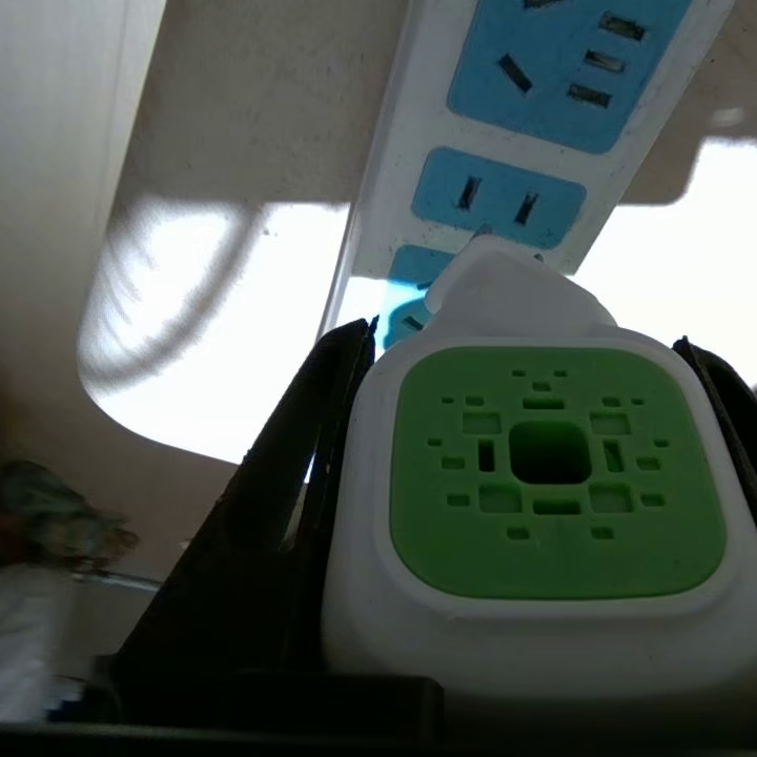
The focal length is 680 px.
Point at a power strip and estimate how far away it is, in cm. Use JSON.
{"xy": [539, 82], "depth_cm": 13.9}
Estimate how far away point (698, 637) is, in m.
0.07
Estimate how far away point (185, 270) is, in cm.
20.6
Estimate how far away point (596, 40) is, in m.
0.13
